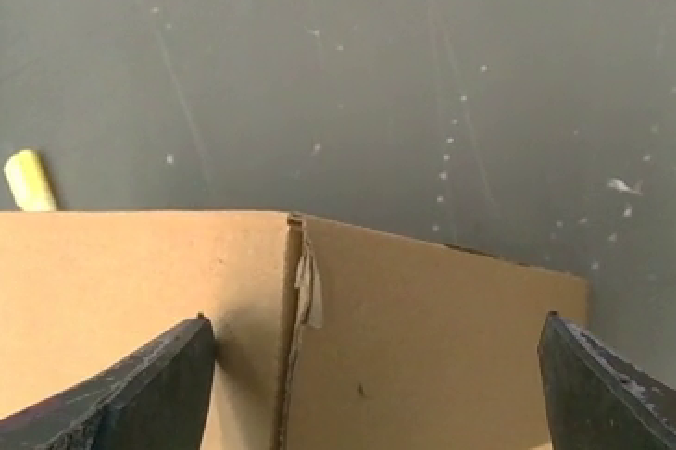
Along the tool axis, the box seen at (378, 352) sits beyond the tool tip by 0.5 cm.
